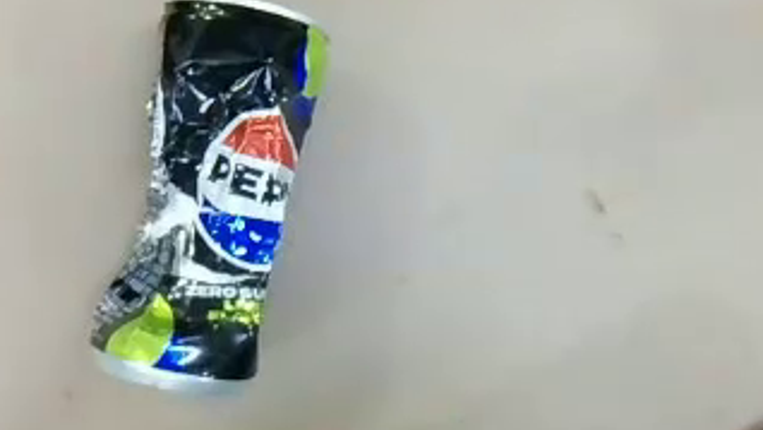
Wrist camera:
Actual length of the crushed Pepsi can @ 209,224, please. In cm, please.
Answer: 11.0
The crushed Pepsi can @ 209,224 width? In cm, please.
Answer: 4.1
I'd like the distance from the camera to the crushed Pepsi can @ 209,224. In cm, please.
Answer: 24.5
